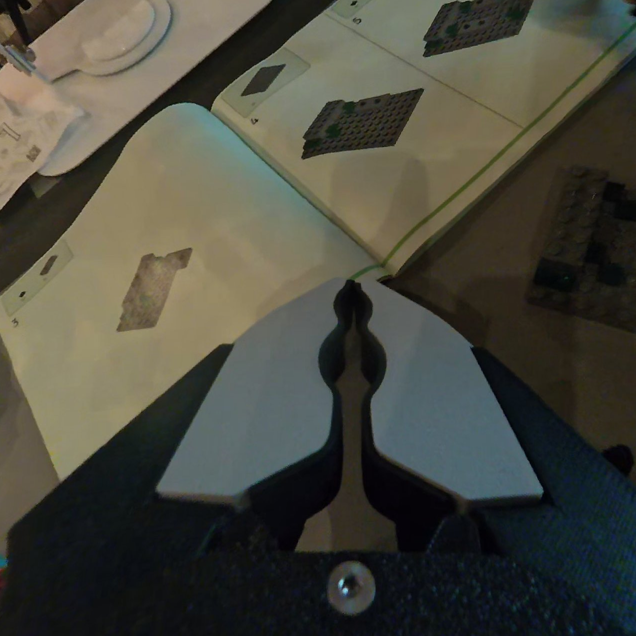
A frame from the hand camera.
Prompt: Can you tell me which is farther away, the open instruction booklet near (210, 194) or the spot at pixel (483, 244)?
Response: the open instruction booklet near (210, 194)

Prompt: Tell me the distance between the camera and the spot at pixel (291, 325).
Response: roughly 103 mm

Prompt: The spot at pixel (635, 98) or the printed paper sheet near (8, 152), which one's closer?
Response: the spot at pixel (635, 98)

